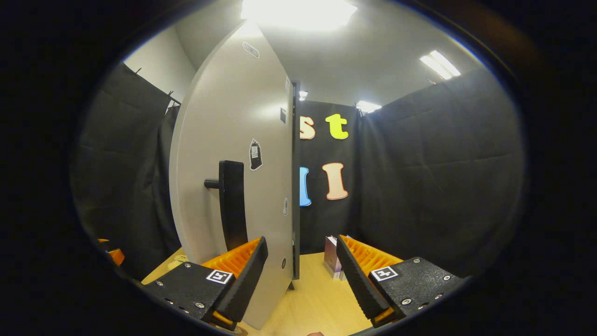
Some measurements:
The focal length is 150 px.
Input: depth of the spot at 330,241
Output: Approximately 58.3 cm.
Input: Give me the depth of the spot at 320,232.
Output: Around 94.5 cm.
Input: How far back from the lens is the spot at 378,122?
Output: Depth: 98.0 cm.
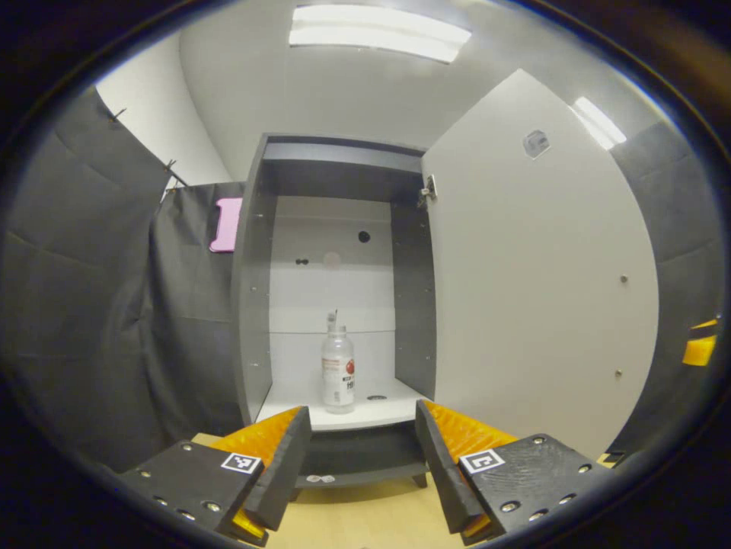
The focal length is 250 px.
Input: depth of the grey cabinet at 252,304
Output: Approximately 42.9 cm.
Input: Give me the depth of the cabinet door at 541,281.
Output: Around 23.0 cm.
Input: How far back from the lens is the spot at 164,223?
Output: Depth: 89.2 cm.
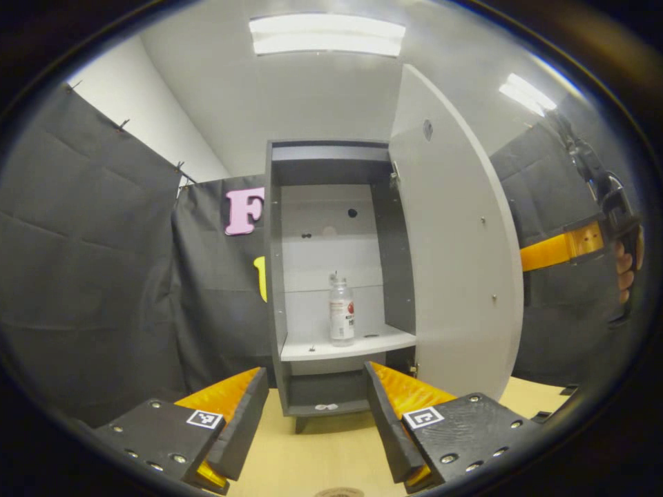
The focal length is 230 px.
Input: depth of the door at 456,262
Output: Approximately 37.3 cm.
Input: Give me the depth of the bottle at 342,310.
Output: Around 54.6 cm.
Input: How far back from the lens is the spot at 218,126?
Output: Depth: 196.8 cm.
